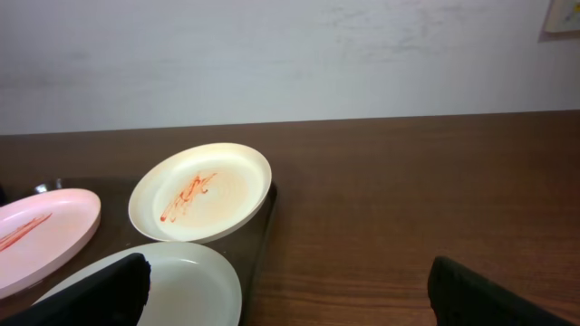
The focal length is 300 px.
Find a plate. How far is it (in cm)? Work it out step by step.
Position in the image: (198, 196)
Opposite edges: (131, 222), (269, 167)
Size in pixels = √((269 - 131)² + (222 - 167)²) = 149 px
Physical size ≈ 18.4 cm
Distance from the camera = focal length · physical size / size in pixels = 300 · 18.4 / 149 = 37.0 cm
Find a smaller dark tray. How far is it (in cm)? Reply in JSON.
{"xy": [240, 245], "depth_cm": 33.0}
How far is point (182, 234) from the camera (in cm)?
35.2
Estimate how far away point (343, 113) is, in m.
0.610
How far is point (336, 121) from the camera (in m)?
0.607
